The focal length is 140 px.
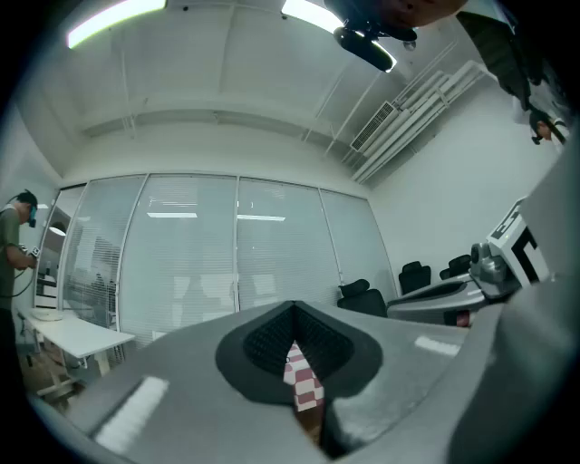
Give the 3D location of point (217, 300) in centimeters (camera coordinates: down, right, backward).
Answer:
(54.1, -58.9, -94.3)

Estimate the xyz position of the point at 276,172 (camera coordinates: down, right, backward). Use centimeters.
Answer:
(-77.8, -19.6, -167.4)

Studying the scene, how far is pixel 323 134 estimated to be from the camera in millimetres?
1943

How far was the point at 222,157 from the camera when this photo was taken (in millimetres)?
1471

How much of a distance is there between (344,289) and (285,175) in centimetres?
151.9

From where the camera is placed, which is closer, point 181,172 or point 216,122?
point 181,172

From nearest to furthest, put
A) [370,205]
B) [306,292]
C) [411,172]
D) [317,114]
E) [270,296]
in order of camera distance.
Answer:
[270,296] → [306,292] → [411,172] → [317,114] → [370,205]

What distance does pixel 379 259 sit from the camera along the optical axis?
5.662 ft

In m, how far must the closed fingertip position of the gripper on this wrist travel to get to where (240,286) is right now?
1.11

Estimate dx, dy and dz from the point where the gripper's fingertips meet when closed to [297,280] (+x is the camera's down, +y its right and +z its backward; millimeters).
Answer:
(399, 46, -1132)

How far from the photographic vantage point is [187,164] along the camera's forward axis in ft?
4.13

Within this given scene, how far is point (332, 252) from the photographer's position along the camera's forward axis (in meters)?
1.50

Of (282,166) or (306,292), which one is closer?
(306,292)

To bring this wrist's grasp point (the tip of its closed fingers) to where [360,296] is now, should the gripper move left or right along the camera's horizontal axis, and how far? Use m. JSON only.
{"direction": "right", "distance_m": 0.646}

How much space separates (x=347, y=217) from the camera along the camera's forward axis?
1.82 meters

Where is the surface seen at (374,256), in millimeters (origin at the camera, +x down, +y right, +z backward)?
(327, 1152, -1718)

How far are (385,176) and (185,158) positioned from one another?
10.067 feet

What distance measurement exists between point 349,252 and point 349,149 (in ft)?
6.88

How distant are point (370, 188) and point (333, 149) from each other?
1.04m

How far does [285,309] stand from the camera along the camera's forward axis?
0.09 metres

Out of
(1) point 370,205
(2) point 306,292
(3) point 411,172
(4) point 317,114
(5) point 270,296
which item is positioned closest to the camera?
(5) point 270,296

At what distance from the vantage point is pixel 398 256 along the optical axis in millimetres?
1698

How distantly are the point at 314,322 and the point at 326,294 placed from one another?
1.36 metres

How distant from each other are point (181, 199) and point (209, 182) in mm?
348

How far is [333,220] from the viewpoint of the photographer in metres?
1.69

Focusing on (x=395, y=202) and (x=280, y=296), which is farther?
(x=395, y=202)

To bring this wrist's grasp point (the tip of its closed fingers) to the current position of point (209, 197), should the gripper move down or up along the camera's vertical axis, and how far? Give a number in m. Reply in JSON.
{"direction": "up", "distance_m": 0.415}
